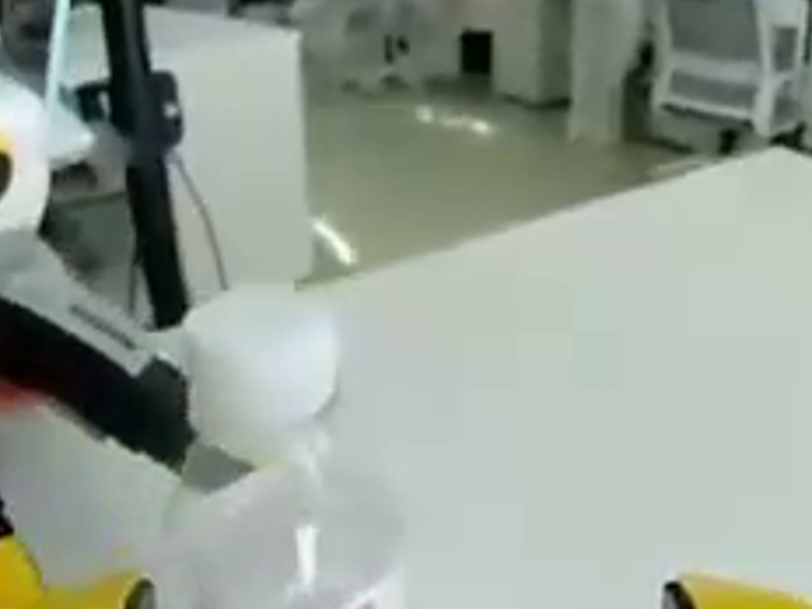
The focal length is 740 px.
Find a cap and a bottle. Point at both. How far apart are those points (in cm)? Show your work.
Cap: at (260, 344), depth ≈ 14.0 cm
Bottle: at (285, 540), depth ≈ 15.0 cm
Offset in the image plane ≈ 4.4 cm
Depth offset = 15.0 − 14.0 = 1.0 cm
Distance = √(offset in the image plane² + depth offset²) = √(4.4² + 1.0²) = 4.5 cm
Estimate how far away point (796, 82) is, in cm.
276.4
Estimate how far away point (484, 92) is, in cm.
442.9
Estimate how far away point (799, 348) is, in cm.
43.8
